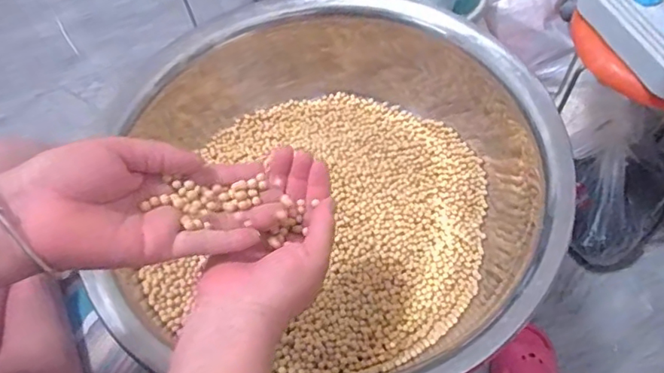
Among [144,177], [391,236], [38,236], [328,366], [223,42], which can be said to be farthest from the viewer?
[223,42]

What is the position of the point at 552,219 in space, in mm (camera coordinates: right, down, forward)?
(201, 31, 451)

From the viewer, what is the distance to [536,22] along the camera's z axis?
110.0 centimetres

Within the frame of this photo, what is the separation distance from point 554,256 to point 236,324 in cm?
27.6

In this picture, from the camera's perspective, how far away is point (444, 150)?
2.040ft

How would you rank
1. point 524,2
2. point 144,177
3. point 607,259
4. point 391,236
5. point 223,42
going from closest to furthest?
1. point 144,177
2. point 391,236
3. point 223,42
4. point 607,259
5. point 524,2

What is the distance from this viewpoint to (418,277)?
539mm

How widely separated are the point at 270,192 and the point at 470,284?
271 millimetres

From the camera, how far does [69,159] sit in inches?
11.67

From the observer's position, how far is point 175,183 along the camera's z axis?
0.341m

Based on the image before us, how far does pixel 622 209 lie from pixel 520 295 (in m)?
0.615

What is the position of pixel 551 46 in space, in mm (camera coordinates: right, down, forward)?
(482, -306, 1112)

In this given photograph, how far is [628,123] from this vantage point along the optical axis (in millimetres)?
914

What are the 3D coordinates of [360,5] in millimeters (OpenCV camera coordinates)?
(34, -210, 610)

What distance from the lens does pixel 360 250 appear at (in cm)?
54.3

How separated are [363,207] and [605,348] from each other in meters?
0.648

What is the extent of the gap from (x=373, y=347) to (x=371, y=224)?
0.454 feet

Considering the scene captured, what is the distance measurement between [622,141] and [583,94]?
12.3 cm

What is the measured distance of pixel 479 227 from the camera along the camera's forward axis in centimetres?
57.2

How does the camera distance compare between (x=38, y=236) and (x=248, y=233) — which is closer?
(x=38, y=236)

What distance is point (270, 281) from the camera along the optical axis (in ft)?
1.044

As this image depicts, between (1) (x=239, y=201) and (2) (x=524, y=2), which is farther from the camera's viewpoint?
(2) (x=524, y=2)
